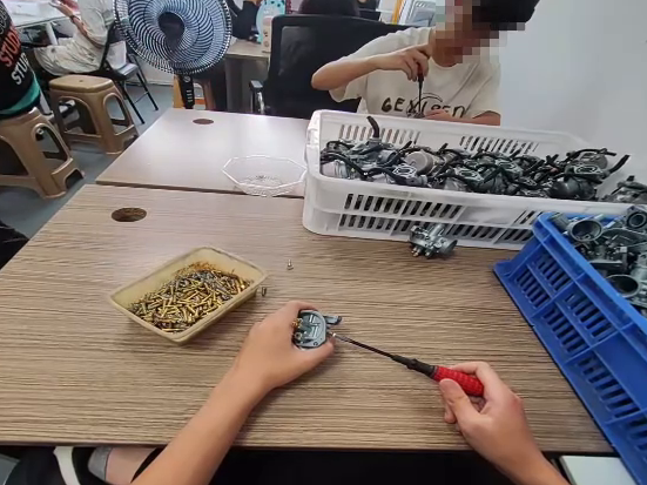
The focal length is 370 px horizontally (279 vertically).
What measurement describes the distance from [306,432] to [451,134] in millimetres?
917

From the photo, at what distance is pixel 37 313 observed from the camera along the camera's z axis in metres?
0.45

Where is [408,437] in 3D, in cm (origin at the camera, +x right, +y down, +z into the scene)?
(9.0, 27.1, 36.3)

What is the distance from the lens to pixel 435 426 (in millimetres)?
379

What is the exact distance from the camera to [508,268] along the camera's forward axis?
61.9 cm

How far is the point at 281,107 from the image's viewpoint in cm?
183.8

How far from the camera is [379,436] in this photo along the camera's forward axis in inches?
14.14

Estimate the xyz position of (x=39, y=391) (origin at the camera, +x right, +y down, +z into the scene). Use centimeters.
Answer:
(-30.2, 20.7, 34.9)

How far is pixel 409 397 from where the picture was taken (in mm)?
404

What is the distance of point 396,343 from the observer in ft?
1.57

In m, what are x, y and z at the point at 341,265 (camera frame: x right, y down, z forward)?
(0.031, 0.055, 0.664)

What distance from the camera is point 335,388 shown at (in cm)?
39.9

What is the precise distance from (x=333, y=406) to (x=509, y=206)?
50.0cm

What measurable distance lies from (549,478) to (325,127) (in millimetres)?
870

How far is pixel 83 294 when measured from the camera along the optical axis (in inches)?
18.91

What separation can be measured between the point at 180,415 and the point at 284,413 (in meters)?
0.11

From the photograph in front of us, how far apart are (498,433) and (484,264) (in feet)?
1.42
